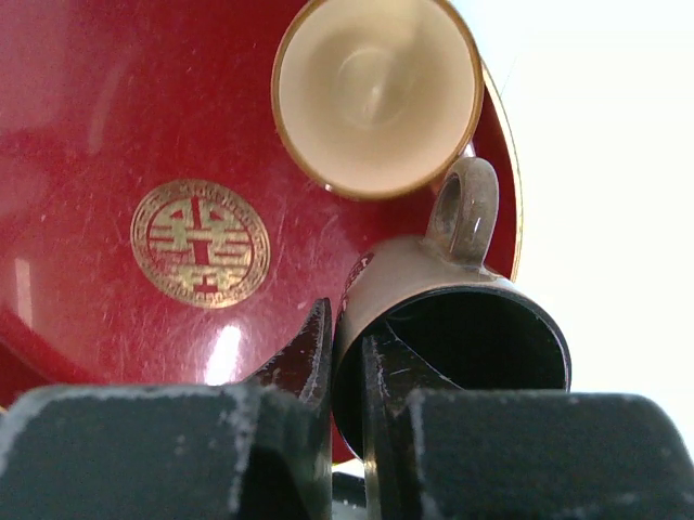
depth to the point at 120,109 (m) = 0.184
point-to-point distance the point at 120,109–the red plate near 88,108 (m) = 0.014
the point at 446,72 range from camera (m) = 0.126
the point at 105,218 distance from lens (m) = 0.207
